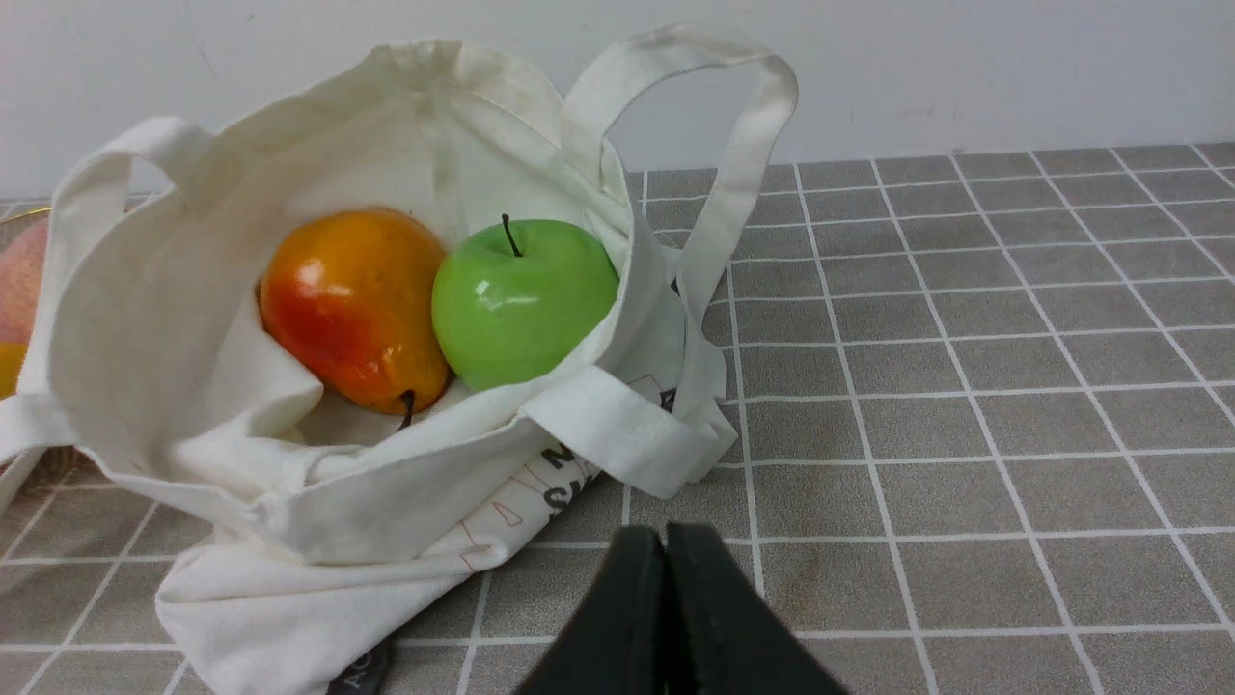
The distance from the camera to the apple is 32 centimetres.
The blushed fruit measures 9 centimetres across.
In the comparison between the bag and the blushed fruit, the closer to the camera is the bag.
